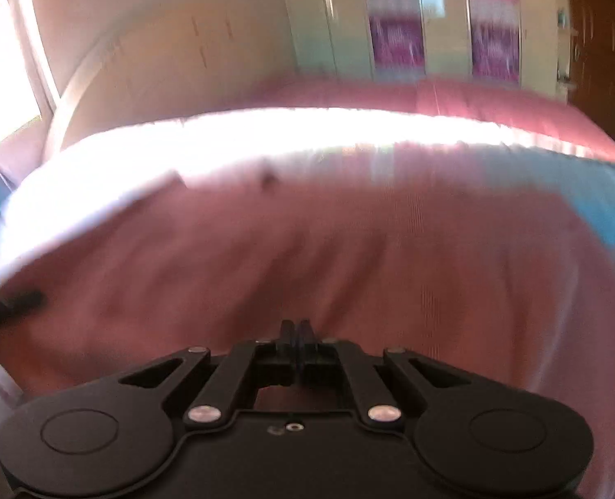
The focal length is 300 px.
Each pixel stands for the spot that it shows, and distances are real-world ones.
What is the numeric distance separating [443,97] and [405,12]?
1.07 metres

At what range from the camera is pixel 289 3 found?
1764mm

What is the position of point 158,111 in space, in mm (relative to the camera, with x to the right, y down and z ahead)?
(-567, -537, 998)

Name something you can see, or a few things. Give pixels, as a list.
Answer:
- bright window (3, 79)

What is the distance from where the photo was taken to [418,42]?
69.23 inches

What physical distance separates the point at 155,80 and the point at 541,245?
125.1 cm

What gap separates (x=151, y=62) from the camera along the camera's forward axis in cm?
90.1

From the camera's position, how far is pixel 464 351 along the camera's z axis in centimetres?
14.7

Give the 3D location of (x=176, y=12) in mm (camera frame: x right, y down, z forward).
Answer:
(-540, -1008, 920)

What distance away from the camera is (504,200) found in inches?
9.32

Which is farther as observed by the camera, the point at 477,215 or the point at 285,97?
the point at 285,97

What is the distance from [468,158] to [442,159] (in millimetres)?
32

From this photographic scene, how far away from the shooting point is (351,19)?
1774mm

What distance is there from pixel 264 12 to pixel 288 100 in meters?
0.76

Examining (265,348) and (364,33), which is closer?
(265,348)

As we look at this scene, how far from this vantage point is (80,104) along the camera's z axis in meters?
0.69

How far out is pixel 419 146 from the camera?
0.33m

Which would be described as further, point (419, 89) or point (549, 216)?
point (419, 89)
